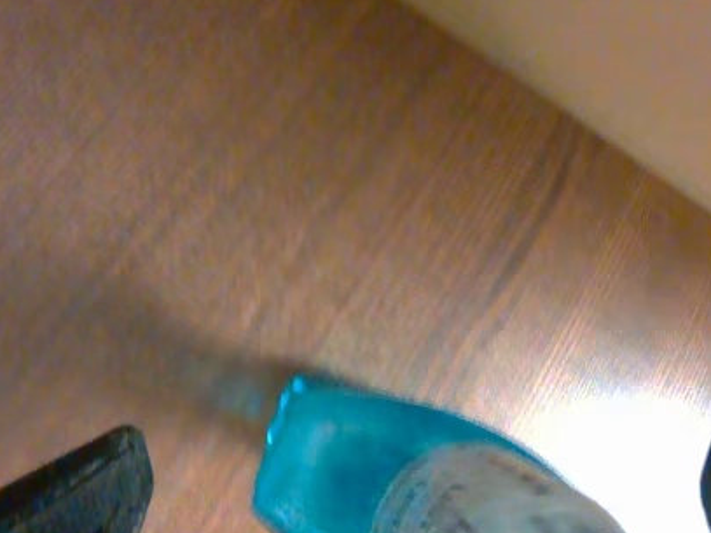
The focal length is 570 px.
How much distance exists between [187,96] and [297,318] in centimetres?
10.8

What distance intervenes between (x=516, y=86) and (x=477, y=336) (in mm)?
124

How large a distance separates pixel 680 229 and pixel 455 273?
0.390ft

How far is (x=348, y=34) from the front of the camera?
0.27 metres

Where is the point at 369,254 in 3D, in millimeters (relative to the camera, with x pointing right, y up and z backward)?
(7, 5, -249)

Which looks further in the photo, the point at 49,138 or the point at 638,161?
the point at 638,161

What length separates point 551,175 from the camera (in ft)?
0.86

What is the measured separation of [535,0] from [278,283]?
0.16m

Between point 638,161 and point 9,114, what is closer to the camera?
point 9,114

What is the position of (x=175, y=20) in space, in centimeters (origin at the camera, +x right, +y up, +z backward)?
(-7.9, 11.0, -26.0)

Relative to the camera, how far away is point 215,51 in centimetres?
25.9

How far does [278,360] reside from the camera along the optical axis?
0.24m

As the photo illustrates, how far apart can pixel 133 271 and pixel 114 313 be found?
1.8 centimetres

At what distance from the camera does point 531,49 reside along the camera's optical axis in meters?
0.25

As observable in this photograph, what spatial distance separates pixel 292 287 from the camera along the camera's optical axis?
24.4 centimetres

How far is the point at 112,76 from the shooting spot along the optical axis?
253 mm

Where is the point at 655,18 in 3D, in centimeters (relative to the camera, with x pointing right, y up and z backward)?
(11.1, 9.2, -19.5)

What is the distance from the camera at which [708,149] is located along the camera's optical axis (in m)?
0.23

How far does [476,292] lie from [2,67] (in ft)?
0.72

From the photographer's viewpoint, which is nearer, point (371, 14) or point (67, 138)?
point (67, 138)

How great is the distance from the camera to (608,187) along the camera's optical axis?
264 millimetres
